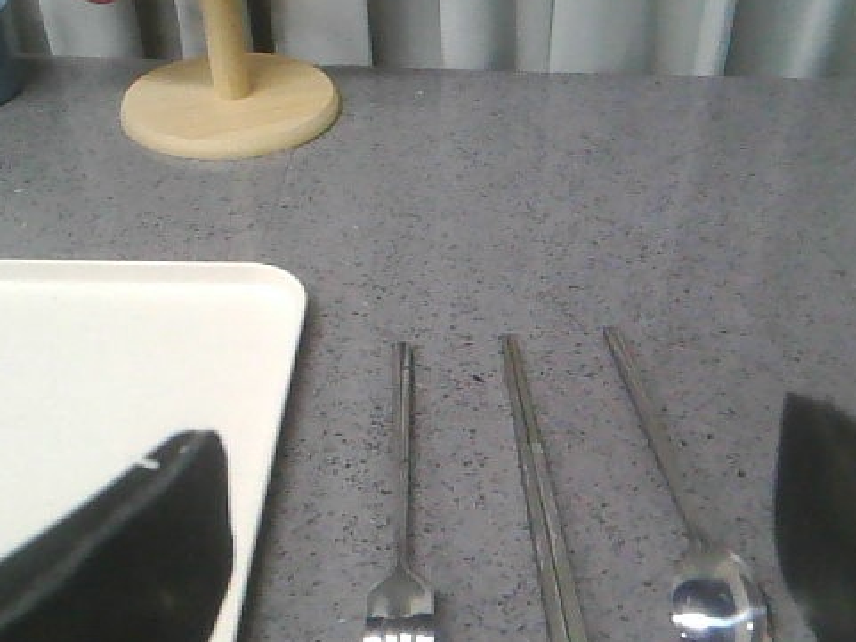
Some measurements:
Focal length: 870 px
<question>Using only one horizontal arrow key, which one, right or left, walks a crosshair from the spoon near column 721, row 616 onto the fork near column 401, row 601?</question>
<answer>left</answer>
<question>From which side of the photo should a sideways-moving cover start so that the spoon near column 721, row 616 stays visible longer than the fork near column 401, row 601, left or right?</question>
<answer>left</answer>
